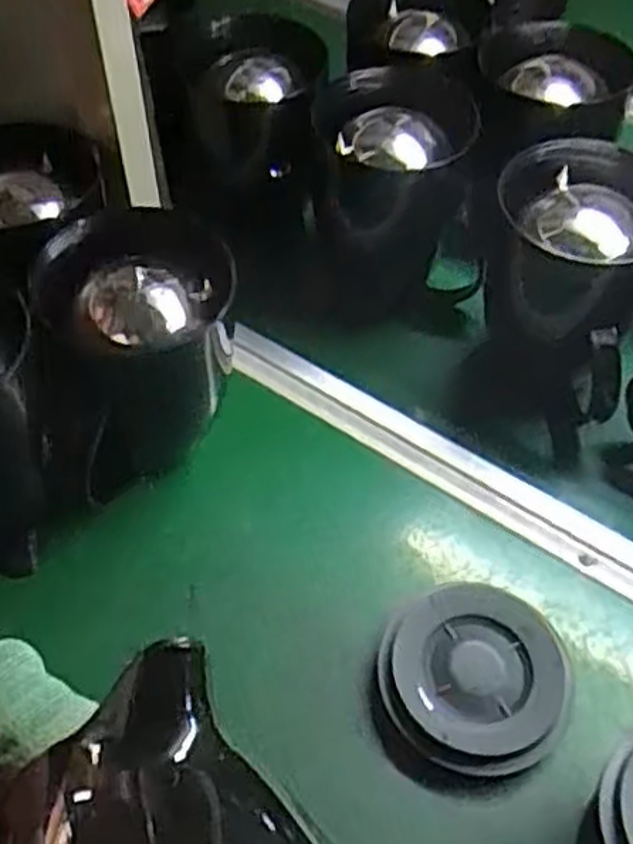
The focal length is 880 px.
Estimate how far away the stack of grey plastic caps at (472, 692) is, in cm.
57.1
